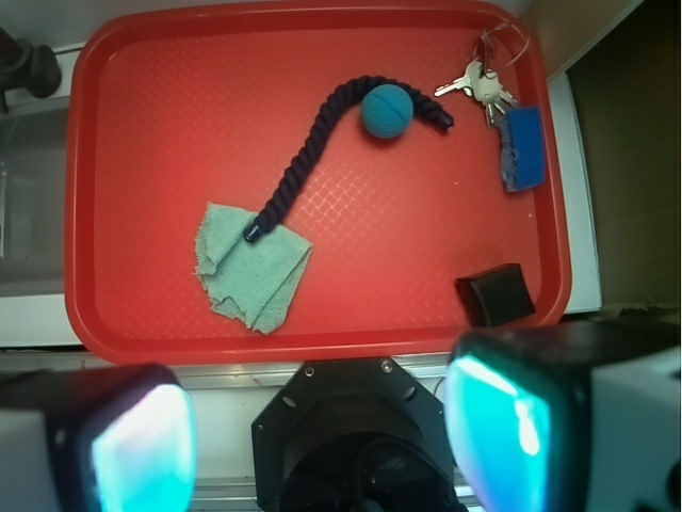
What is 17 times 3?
It's 51.
Give me the depth of the cloth at pixel (250, 265). In cm, please. Format: JSON
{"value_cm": 27.9}
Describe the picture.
Seen from above, a red tray holds a dark twisted rope, a blue ball, a green cloth, a bunch of keys with a blue tag and a black block, with parts of a gripper at the bottom edge.
What's the depth of the point at pixel (305, 160) in this frame? In cm, please. Format: JSON
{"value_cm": 28.1}
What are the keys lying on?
The keys are lying on a red plastic tray with a raised rim.
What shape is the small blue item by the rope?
It is round, like a ball.
